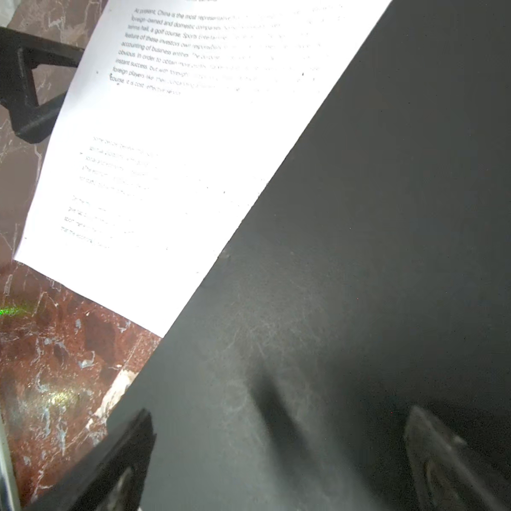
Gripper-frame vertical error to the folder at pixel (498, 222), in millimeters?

The TCP, moving up or down in the end effector's frame to center on the folder at pixel (498, 222), needs to go 55 mm up.

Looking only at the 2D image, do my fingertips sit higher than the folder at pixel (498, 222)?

No.

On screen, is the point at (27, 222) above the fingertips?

Yes.

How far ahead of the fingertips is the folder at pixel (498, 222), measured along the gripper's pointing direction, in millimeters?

Something like 25 mm.

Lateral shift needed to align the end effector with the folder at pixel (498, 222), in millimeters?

73 mm right to line up with the folder at pixel (498, 222).

